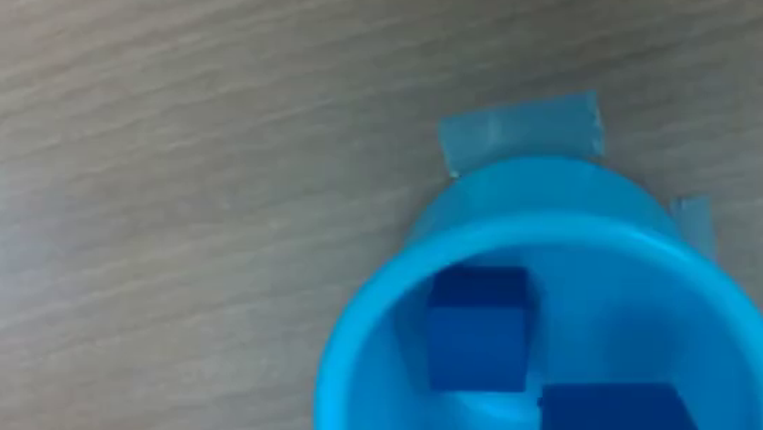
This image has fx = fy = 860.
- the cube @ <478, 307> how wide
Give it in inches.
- Roughly 1.0in.
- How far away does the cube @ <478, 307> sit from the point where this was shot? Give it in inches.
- Depth: 8.7in.
